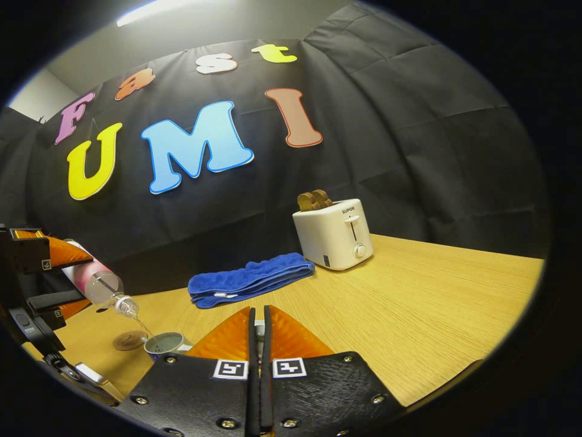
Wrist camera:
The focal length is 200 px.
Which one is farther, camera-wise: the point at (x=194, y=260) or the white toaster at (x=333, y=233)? The point at (x=194, y=260).
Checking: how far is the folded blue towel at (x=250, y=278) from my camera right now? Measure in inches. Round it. 18 inches.
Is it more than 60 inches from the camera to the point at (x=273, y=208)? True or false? False.
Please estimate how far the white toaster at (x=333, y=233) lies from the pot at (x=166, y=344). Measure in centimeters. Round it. 38 centimeters.
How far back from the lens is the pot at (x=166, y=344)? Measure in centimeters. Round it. 15 centimeters.
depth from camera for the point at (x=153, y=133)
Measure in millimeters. 531 millimeters.
